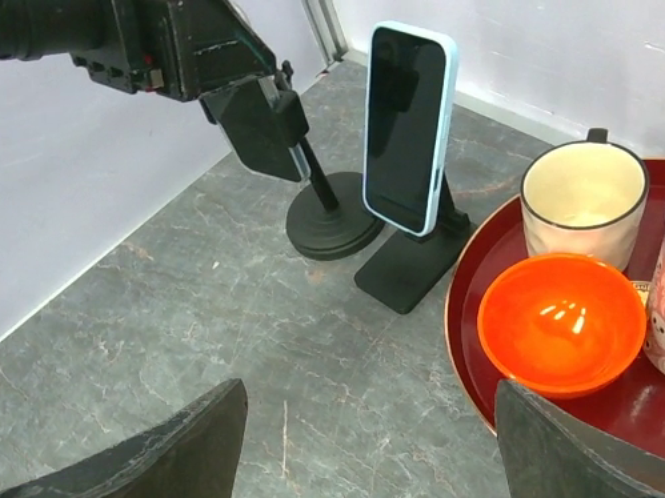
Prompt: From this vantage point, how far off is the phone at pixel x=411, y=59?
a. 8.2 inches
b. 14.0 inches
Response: b

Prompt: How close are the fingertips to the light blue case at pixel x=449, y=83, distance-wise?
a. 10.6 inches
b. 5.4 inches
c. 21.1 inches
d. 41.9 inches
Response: a

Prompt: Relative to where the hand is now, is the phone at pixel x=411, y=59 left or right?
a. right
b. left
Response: a

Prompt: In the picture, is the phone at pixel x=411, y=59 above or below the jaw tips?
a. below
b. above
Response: b

